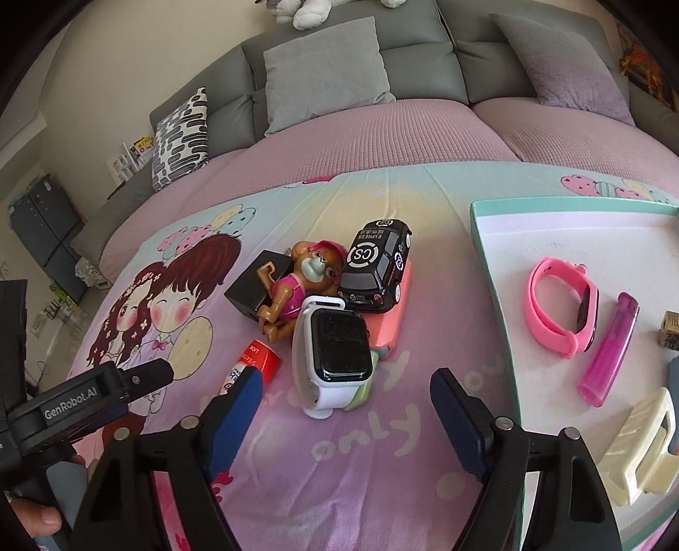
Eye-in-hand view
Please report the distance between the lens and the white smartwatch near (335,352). 118 millimeters
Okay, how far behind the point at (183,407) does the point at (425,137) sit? 180 millimeters
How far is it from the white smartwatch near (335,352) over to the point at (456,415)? 60 millimeters
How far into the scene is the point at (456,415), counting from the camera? 80 millimeters
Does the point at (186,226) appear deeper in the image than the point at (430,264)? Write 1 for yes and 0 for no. 1
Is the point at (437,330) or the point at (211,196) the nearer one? the point at (437,330)
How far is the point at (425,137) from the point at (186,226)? 426 millimeters
